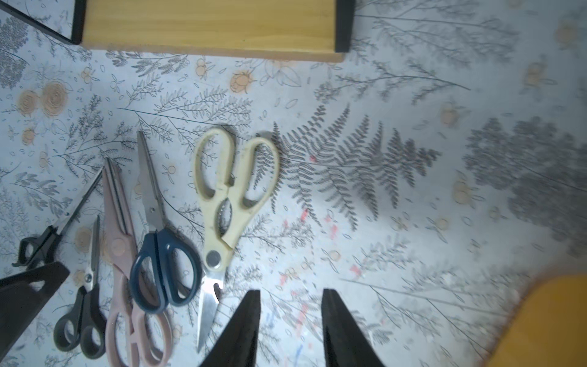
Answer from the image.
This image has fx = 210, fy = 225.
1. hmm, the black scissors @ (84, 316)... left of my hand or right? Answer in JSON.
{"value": "left"}
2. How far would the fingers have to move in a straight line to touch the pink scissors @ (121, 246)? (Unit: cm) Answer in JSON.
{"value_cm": 21}
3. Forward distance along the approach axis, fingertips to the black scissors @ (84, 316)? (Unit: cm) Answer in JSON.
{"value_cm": 7}
